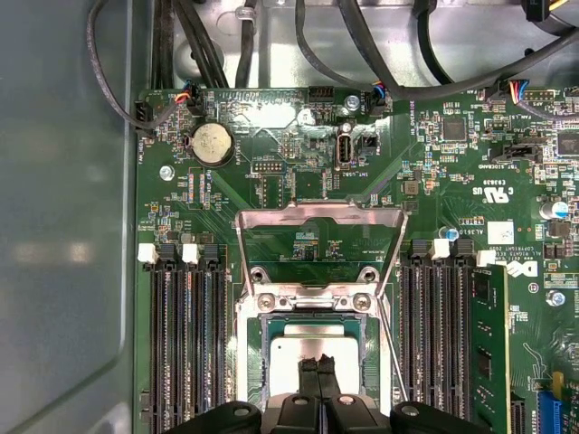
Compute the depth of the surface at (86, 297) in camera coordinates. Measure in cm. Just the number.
14.5
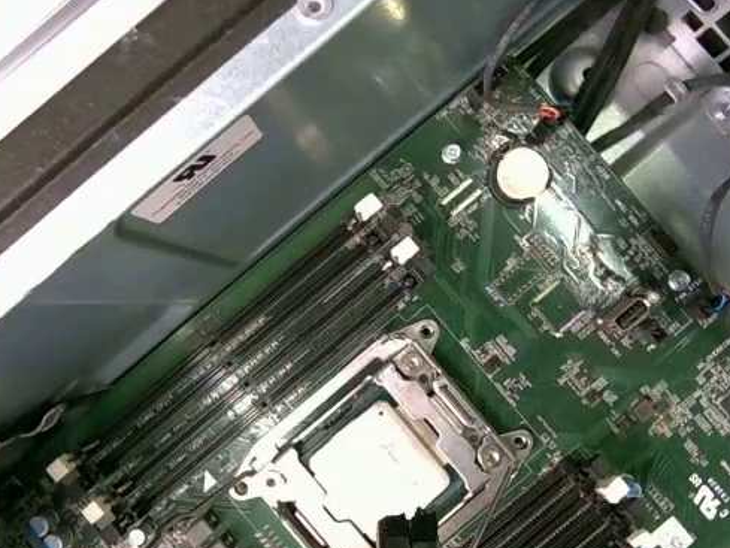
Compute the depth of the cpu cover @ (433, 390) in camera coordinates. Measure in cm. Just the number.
22.2
